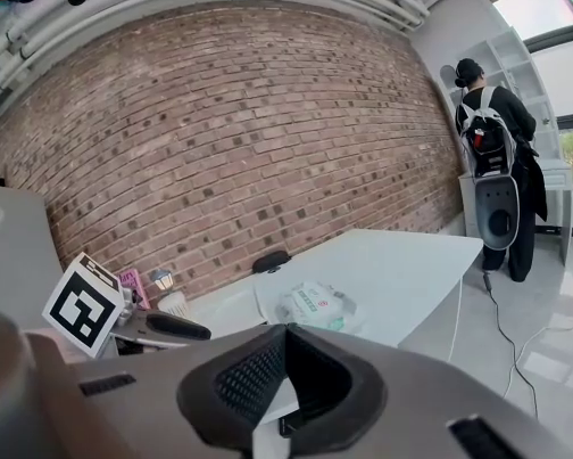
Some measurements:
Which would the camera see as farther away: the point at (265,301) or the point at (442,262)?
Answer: the point at (265,301)
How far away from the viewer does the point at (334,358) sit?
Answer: 61 millimeters
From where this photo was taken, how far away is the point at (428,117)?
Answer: 1202 millimeters
